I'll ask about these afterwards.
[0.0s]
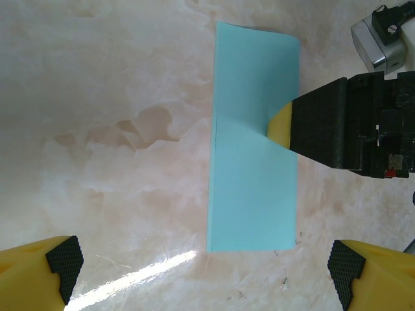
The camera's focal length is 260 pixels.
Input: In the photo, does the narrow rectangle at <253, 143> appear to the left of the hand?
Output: No
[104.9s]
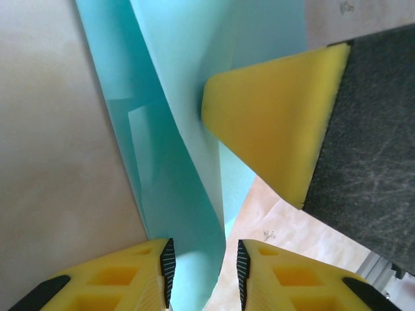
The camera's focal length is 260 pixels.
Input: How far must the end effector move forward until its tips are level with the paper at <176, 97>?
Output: 1.2 centimetres
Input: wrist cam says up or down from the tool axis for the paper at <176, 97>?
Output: Up
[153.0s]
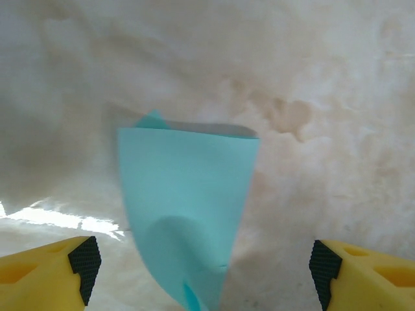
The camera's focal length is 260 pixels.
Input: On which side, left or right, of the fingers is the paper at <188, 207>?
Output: Left
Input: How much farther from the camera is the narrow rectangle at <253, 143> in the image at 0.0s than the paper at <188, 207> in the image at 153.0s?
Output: 7.9 centimetres
